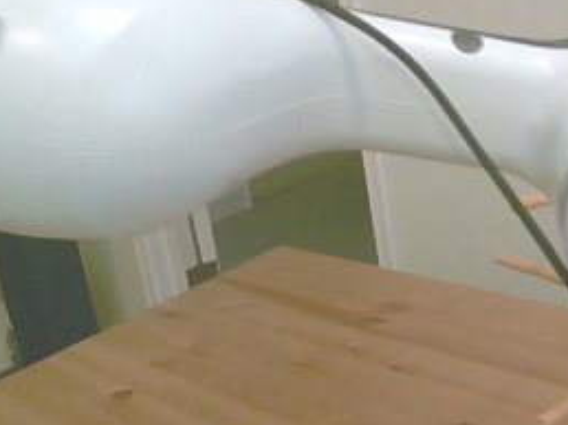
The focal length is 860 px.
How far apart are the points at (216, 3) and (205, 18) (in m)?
0.010
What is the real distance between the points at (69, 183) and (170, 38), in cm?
5.7
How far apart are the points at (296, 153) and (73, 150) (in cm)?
10.2
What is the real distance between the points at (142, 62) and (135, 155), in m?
0.030
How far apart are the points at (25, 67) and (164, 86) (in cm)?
4.1
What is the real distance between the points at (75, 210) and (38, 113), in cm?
3.6
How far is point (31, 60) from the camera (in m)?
0.267
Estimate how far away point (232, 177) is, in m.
0.315
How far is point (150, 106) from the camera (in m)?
0.277
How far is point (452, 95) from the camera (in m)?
0.388
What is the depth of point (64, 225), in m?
0.293
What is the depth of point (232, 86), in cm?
29.8
